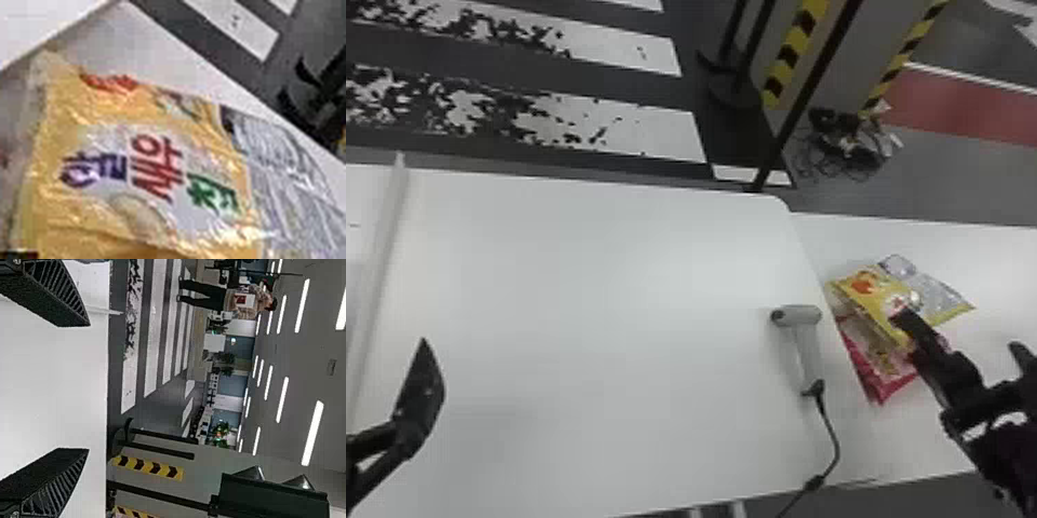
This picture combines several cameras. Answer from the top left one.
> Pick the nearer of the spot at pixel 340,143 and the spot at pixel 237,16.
the spot at pixel 340,143
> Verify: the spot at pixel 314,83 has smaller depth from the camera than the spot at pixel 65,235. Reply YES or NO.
NO
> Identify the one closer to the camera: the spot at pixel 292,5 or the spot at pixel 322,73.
the spot at pixel 322,73
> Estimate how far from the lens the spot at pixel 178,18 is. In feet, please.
7.5 feet
